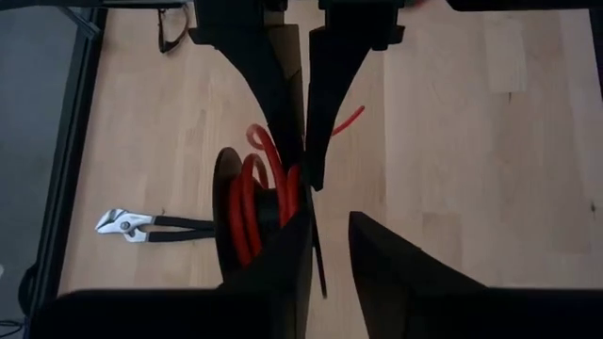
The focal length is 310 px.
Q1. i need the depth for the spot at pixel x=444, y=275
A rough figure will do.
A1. Along the camera's viewing axis, the spot at pixel x=444, y=275 is 6cm out.

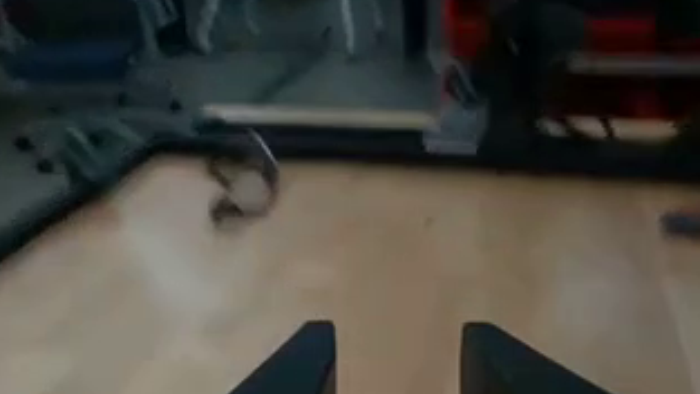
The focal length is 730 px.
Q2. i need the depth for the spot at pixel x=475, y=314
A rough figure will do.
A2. Along the camera's viewing axis, the spot at pixel x=475, y=314 is 46cm out.

